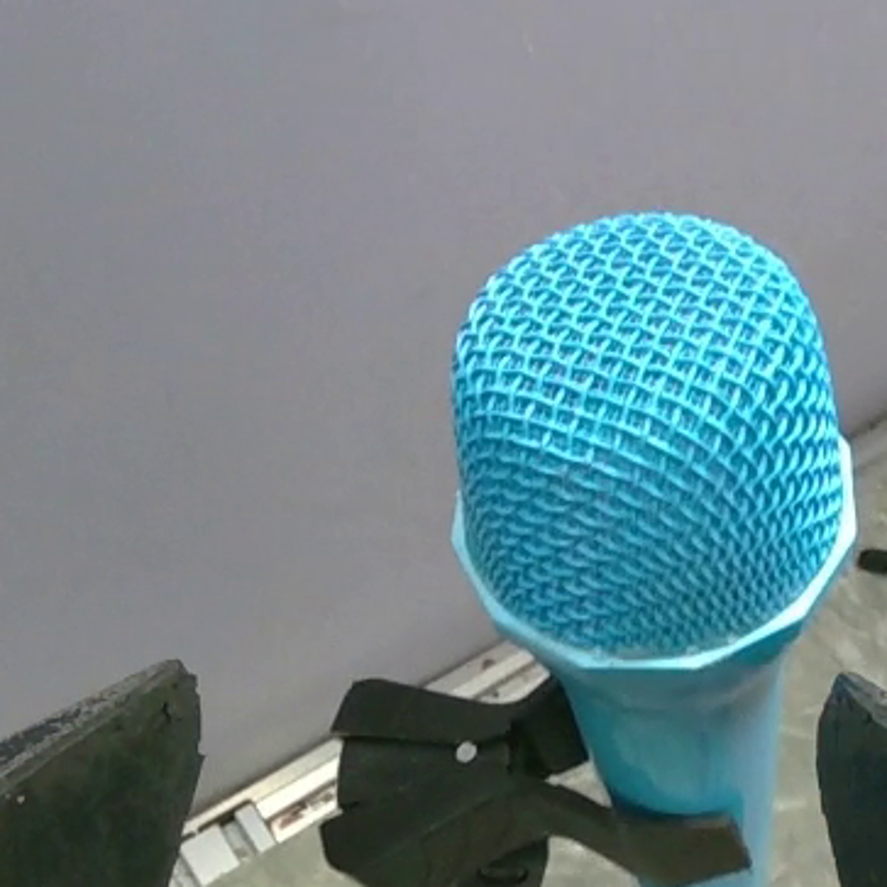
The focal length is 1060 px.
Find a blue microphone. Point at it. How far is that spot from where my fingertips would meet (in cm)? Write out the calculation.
Where the fingertips would meet: at (508, 688), depth ≈ 14.9 cm
Blue microphone: at (651, 509), depth ≈ 11.0 cm
Forward = object depth - fingertip depth = 11.0 - 14.9 = -3.9 cm
Right of the fingertips ≈ 1.6 cm
Down from the fingertips ≈ -2.3 cm
Straight-line distance = √(forward² + right² + down²) = √((-3.9)² + 1.6² + (-2.3)²) = 4.8 cm
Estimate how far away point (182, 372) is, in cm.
30.1
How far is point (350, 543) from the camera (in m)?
0.430
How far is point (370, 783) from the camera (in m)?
0.206
